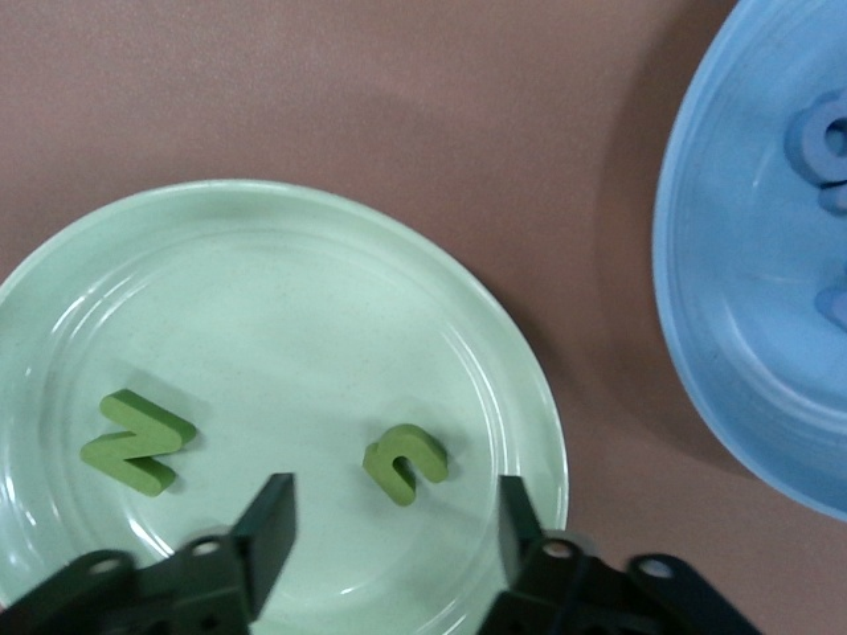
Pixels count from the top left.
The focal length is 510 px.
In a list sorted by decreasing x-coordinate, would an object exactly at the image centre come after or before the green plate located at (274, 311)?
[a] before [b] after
a
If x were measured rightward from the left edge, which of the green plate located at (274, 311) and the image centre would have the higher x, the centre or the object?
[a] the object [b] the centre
b
